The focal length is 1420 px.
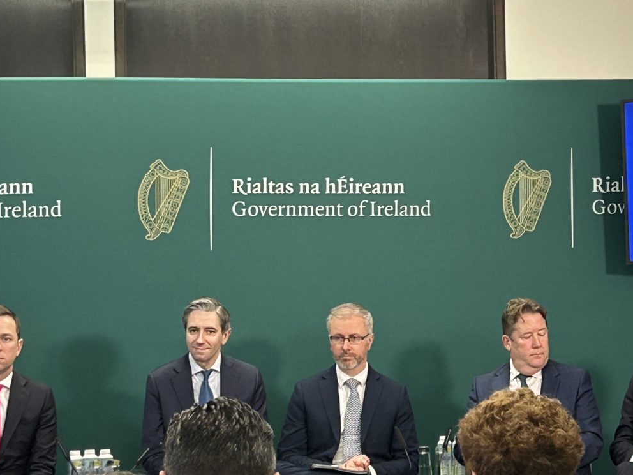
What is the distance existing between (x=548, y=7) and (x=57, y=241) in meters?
3.26

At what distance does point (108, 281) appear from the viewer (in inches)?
288

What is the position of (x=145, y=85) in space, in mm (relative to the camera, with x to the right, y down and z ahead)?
(-888, -788, 7420)

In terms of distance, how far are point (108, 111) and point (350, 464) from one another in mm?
2298

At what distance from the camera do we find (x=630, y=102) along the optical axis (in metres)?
7.21

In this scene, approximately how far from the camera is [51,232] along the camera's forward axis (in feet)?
24.0

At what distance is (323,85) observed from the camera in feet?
24.6

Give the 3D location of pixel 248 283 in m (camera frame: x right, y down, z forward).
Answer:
(-0.35, 0.24, 7.39)

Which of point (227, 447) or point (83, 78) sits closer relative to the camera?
point (227, 447)

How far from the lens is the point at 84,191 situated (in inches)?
289

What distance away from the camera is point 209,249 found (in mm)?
7392

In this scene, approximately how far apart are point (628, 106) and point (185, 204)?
2.35 meters

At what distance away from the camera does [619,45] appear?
8.47 metres

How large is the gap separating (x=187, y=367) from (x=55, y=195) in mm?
1216

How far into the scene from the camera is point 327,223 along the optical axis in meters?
7.44

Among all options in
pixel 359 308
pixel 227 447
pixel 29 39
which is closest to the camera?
pixel 227 447

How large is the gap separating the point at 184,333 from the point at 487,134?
6.29ft

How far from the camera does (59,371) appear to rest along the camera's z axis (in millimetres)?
7246

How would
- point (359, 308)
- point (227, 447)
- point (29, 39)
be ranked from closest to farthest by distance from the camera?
point (227, 447)
point (359, 308)
point (29, 39)

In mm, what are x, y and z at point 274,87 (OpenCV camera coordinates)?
(-222, -788, 7477)

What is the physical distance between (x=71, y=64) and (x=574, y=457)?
20.5 feet

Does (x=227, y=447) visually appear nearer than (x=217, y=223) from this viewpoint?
Yes
